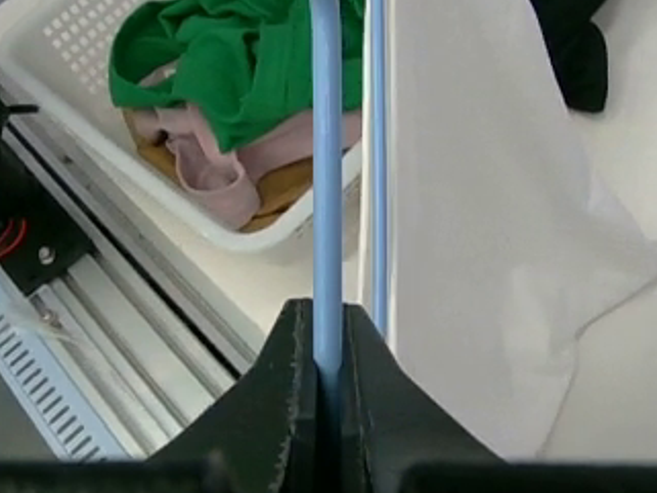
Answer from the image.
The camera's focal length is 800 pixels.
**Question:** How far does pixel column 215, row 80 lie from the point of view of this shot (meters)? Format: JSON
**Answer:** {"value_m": 0.575}

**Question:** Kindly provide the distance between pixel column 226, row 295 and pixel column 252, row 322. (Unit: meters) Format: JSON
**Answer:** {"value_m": 0.033}

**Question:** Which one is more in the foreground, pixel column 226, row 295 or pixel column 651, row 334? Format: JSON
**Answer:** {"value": "pixel column 651, row 334"}

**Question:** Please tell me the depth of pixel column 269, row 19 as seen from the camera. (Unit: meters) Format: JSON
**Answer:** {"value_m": 0.605}

